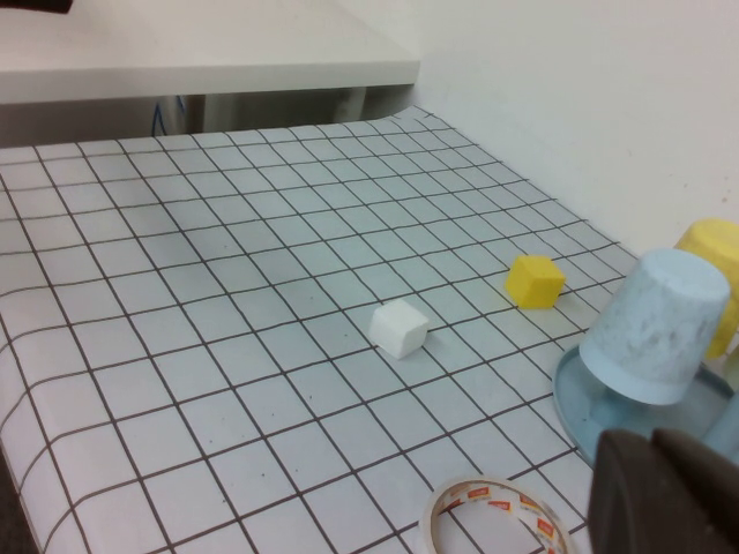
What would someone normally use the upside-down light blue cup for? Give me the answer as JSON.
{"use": "holding drinks"}
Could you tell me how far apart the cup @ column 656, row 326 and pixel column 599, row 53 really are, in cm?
44.0cm
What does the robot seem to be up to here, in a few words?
Picking up or sorting small tabletop objects
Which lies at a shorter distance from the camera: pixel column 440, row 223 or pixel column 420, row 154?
Pixel column 440, row 223
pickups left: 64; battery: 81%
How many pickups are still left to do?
There are 64 pickups left to do.
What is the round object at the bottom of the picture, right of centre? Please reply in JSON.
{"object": "roll of tape"}
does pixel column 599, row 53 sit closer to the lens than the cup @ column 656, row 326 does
No
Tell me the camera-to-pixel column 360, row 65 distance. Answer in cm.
95.6cm
